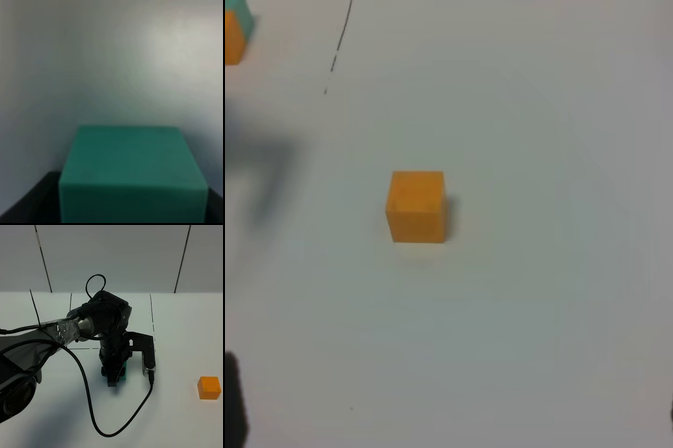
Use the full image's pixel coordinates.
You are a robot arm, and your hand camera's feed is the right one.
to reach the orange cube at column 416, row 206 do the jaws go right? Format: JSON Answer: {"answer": false}
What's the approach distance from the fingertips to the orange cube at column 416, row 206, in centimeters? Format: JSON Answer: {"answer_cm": 28.6}
